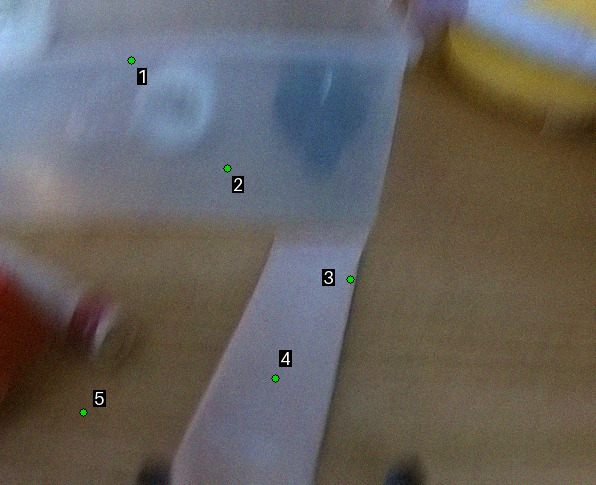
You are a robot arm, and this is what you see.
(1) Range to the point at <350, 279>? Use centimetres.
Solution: Looks like 17.5 cm.
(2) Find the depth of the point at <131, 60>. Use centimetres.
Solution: It's 15.7 cm away.
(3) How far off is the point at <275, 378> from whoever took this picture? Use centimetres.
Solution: I'd estimate 13.9 cm.
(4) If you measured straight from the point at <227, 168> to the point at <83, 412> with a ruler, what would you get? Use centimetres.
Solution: Roughly 9.5 cm in a straight line.
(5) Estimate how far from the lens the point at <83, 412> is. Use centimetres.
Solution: Roughly 13.6 cm.
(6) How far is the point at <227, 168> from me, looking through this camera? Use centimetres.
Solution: 18.6 cm or so.
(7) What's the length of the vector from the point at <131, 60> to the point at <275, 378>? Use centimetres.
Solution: roughly 10.7 cm
